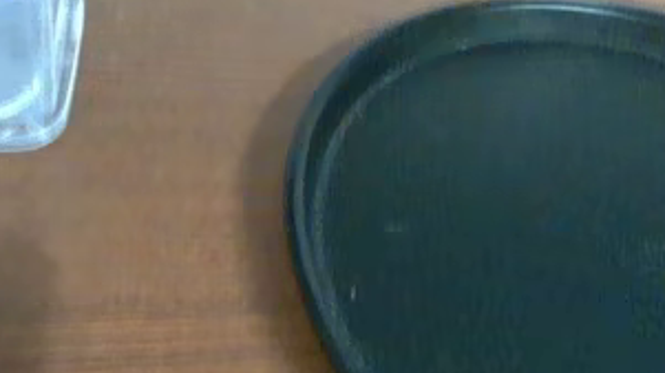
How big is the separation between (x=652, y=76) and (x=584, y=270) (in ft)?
0.568

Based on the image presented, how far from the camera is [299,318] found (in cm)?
29.8

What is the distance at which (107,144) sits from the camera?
0.345m

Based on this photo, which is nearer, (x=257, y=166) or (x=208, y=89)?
(x=257, y=166)

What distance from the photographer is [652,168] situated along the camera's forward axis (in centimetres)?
39.9

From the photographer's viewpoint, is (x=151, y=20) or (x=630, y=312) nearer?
(x=630, y=312)

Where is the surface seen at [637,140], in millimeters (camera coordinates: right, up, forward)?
(164, 25, 413)

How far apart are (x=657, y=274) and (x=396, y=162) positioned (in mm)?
129

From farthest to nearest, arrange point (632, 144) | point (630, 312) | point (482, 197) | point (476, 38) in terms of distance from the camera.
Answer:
point (476, 38) > point (632, 144) > point (482, 197) > point (630, 312)

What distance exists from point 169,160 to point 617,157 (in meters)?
0.235

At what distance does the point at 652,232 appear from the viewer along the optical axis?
0.366 m

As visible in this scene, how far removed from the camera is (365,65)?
39.8 cm

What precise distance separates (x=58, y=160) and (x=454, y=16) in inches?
9.52

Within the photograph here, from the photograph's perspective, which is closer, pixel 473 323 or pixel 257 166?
pixel 473 323

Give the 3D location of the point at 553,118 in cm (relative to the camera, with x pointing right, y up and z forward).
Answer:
(12.0, 3.7, 41.3)

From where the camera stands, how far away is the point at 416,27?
1.384ft

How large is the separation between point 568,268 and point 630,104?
14.0 centimetres

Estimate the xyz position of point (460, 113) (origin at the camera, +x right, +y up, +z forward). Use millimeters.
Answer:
(68, 39, 401)

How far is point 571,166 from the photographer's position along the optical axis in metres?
0.389

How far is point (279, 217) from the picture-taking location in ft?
1.094

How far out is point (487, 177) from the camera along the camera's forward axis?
0.370 metres

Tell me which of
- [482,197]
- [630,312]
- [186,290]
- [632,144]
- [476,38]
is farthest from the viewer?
[476,38]

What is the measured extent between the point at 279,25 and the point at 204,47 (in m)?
0.052
